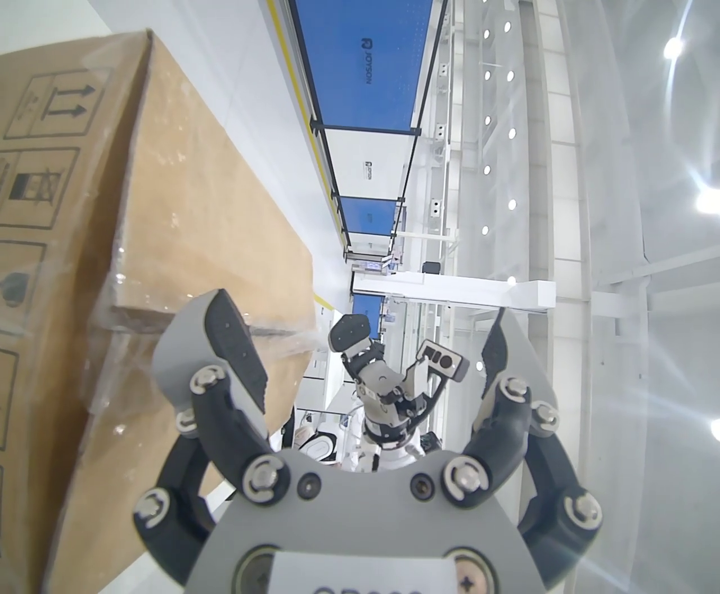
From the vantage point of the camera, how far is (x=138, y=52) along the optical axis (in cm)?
9.8

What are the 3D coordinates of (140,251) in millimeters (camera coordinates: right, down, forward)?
(-86, -18, 99)

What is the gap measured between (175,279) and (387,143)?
11.012ft

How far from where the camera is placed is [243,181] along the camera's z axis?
0.605 ft

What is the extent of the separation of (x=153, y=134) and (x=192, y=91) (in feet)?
0.134

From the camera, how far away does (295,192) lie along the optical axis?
262.0 centimetres

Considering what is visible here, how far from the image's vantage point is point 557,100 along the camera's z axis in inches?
181.72

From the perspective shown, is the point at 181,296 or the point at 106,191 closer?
the point at 106,191

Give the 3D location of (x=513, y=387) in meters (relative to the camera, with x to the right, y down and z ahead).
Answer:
(0.042, 0.026, 0.076)

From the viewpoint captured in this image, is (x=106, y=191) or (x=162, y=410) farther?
(x=162, y=410)

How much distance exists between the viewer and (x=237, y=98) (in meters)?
1.472

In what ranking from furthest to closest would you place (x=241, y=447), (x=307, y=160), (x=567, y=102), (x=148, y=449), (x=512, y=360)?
(x=567, y=102)
(x=307, y=160)
(x=148, y=449)
(x=512, y=360)
(x=241, y=447)

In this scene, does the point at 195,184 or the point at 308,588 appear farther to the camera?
the point at 195,184

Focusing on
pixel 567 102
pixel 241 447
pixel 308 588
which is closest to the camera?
pixel 308 588

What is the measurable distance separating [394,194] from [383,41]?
207.5cm

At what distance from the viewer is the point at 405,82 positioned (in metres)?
2.252

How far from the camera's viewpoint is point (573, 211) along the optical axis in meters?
4.485

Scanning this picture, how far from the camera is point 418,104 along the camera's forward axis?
250.6 centimetres

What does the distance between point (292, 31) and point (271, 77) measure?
0.465 m

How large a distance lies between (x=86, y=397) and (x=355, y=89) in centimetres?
296.4

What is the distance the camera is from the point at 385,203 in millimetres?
4178

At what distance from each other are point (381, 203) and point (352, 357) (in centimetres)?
414.4

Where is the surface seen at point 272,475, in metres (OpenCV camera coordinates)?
(-0.020, 0.037, 0.055)
